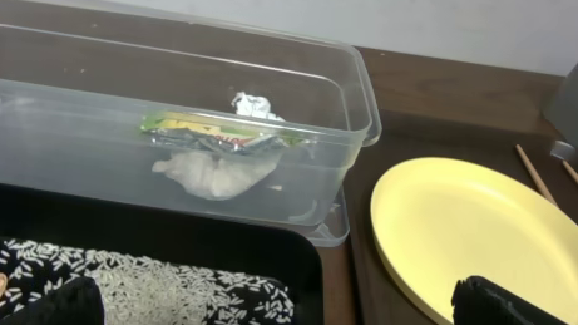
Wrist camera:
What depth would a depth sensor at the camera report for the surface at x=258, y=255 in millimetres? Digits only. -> 266
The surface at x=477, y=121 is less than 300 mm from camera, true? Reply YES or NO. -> NO
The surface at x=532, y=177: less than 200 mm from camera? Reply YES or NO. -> NO
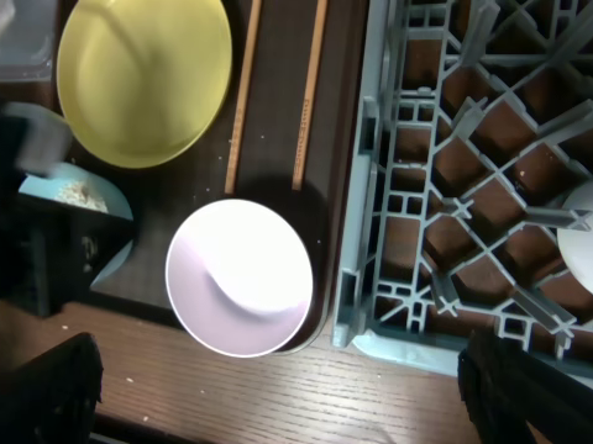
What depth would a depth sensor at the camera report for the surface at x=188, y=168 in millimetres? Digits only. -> 356
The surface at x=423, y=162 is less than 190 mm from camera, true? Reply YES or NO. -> NO
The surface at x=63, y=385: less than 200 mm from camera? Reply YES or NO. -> YES
